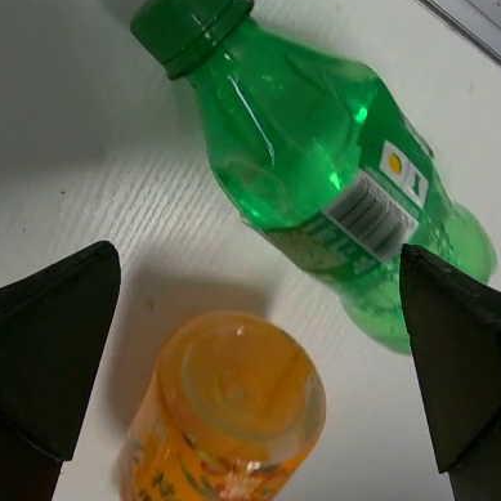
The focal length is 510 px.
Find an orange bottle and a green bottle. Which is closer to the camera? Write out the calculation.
Orange bottle: pixel (227, 411), depth ≈ 16.4 cm
Green bottle: pixel (311, 153), depth ≈ 13.9 cm
Depths: 13.9 < 16.4
Closer: green bottle
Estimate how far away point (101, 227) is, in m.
0.188
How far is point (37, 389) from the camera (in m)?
0.100
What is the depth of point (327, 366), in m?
0.252
